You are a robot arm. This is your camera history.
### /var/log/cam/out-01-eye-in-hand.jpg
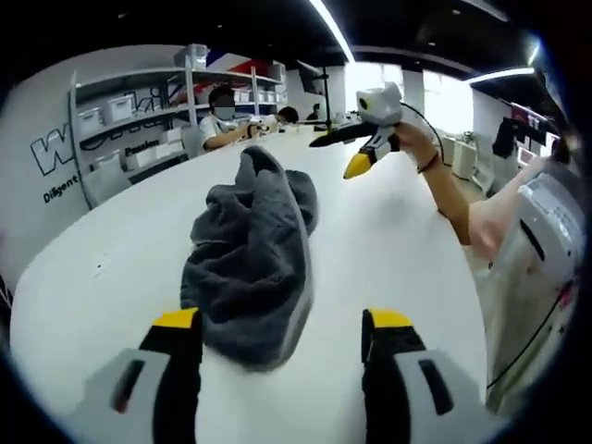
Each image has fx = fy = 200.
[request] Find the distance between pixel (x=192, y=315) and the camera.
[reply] 8.8cm
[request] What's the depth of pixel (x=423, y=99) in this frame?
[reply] 380.6cm
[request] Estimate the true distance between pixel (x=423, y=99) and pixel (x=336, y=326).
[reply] 633.1cm
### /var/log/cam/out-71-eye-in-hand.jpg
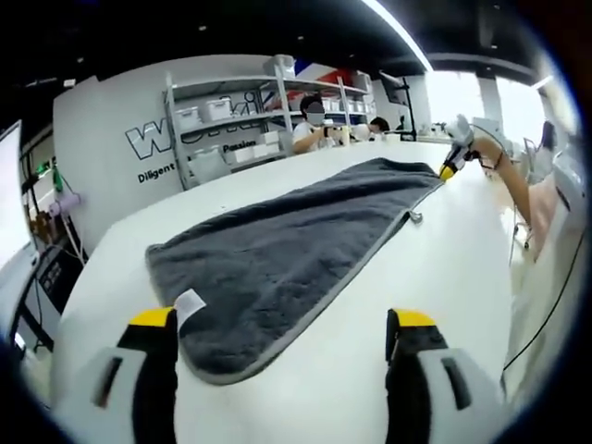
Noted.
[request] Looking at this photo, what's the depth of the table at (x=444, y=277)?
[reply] 15.5cm
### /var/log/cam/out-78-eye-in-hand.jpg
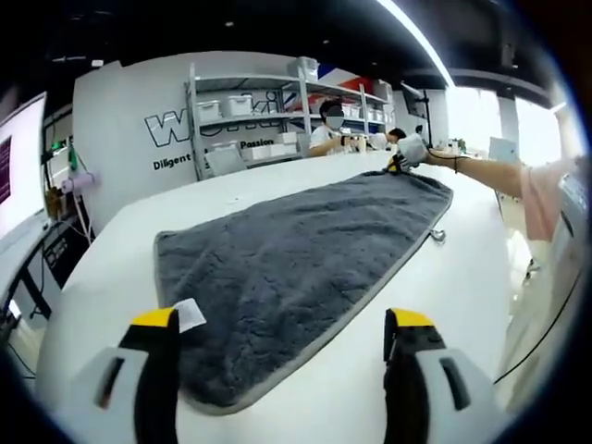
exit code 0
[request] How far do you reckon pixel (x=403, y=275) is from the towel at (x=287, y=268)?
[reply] 13.3cm
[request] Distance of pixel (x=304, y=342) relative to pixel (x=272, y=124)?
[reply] 296.8cm
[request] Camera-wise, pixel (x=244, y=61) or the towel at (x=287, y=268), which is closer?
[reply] The towel at (x=287, y=268)
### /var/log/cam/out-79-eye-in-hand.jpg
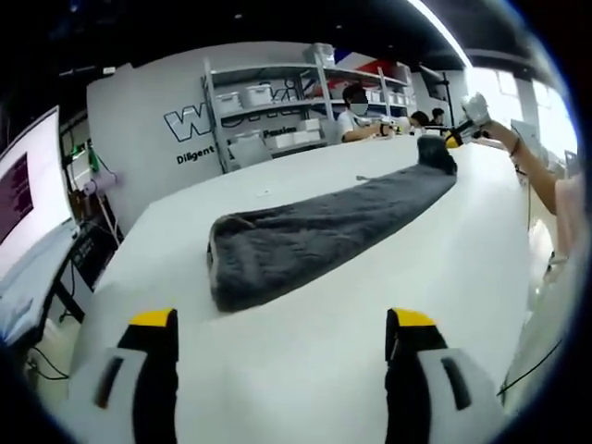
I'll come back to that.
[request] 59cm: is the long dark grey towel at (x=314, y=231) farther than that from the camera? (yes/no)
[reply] No
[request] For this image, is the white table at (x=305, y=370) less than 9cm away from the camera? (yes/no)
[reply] No
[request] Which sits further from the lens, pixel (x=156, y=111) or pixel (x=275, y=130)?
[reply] Pixel (x=275, y=130)
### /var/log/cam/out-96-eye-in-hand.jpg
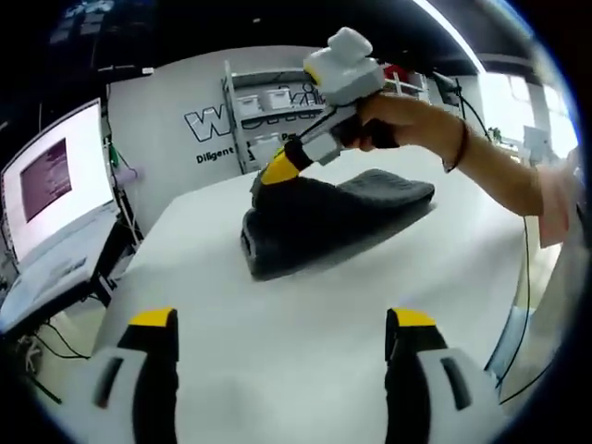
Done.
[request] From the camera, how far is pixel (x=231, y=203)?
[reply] 61.8cm
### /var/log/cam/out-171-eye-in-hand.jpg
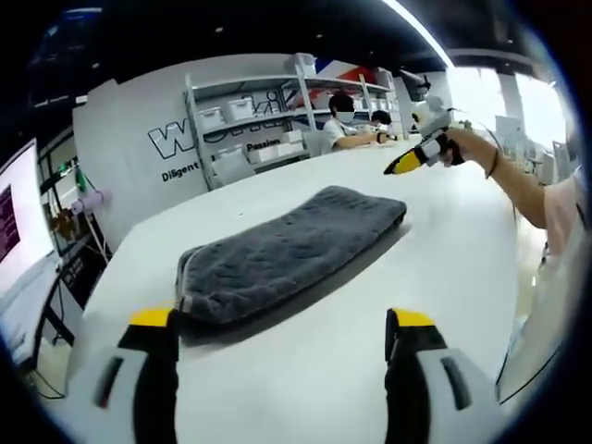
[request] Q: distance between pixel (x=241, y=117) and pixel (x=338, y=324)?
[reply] 224.5cm
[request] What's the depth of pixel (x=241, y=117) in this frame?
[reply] 190.8cm
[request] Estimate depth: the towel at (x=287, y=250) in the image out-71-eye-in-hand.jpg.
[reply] 25.2cm
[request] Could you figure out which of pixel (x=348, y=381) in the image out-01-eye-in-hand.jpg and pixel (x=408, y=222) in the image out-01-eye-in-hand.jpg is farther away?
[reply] Pixel (x=408, y=222) in the image out-01-eye-in-hand.jpg
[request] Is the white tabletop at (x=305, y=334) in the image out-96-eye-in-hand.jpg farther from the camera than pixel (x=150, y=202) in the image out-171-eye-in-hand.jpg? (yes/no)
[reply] No
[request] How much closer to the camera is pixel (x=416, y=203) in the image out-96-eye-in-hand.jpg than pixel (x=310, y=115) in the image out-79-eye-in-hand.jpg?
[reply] 235.1cm
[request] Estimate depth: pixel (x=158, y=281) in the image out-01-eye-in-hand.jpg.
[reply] 22.2cm
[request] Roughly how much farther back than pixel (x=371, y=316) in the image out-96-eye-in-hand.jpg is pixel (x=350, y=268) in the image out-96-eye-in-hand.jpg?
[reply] 7.3cm
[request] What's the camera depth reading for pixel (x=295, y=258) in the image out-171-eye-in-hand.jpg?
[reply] 23.8cm
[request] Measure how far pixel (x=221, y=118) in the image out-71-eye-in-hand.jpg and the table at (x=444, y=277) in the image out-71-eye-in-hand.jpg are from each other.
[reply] 229.6cm
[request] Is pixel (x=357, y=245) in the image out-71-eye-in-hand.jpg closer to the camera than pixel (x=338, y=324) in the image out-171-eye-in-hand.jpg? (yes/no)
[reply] No
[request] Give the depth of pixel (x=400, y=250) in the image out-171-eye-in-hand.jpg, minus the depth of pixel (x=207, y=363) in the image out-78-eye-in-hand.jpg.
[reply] 13.8cm
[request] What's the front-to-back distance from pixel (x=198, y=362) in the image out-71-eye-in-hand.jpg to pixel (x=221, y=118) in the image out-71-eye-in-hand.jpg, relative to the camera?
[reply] 172.7cm
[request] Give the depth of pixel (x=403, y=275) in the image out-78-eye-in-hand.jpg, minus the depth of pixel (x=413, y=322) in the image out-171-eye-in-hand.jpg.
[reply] 10.4cm
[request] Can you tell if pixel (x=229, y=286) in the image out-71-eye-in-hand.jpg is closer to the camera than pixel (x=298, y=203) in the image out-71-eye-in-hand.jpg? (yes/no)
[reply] Yes
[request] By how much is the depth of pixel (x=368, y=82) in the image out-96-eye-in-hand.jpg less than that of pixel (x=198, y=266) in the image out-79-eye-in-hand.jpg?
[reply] 13.4cm
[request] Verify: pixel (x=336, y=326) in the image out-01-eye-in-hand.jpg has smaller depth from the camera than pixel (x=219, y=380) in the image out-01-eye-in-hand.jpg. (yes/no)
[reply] No
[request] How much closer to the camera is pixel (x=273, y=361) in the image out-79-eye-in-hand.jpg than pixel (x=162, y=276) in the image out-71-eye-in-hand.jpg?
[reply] 11.2cm
